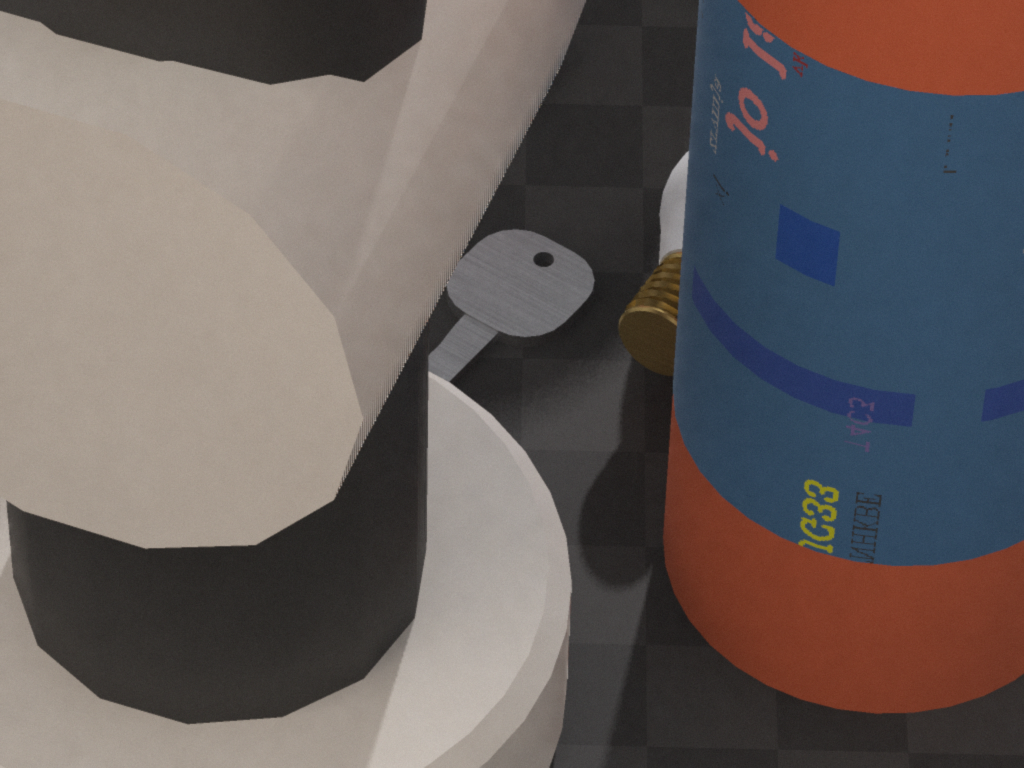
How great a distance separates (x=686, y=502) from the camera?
31.95 inches

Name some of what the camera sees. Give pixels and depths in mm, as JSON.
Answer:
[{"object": "key", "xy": [510, 298], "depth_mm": 877}]

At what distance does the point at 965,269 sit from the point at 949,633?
92mm

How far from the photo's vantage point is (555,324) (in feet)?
2.863

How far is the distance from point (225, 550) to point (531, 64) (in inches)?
3.60

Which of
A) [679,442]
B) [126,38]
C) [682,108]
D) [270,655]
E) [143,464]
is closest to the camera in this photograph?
[126,38]

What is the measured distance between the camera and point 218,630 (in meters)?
0.750

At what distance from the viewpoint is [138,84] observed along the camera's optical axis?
2.139 feet

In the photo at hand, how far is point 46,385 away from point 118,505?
25 mm

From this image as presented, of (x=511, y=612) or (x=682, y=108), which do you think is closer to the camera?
(x=511, y=612)

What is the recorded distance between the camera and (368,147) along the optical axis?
0.670 m

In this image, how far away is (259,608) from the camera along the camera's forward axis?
0.747 metres

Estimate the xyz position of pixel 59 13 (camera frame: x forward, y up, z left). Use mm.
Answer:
(655, 52, 63)

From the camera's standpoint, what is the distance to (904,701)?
2.669ft

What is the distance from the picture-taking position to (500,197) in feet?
2.948

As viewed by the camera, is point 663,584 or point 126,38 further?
point 663,584

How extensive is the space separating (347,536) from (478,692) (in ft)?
0.143

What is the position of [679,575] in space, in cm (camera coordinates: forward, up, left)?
(82.7, -3.4, -3.0)
